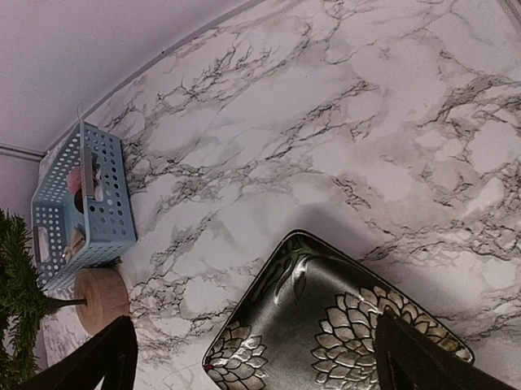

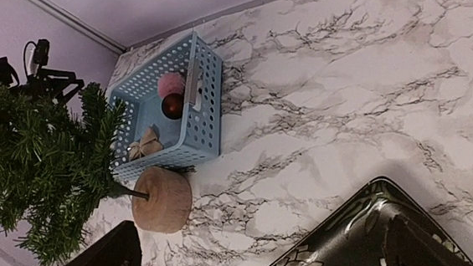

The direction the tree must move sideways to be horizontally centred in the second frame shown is right.
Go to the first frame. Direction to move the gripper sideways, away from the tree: right.
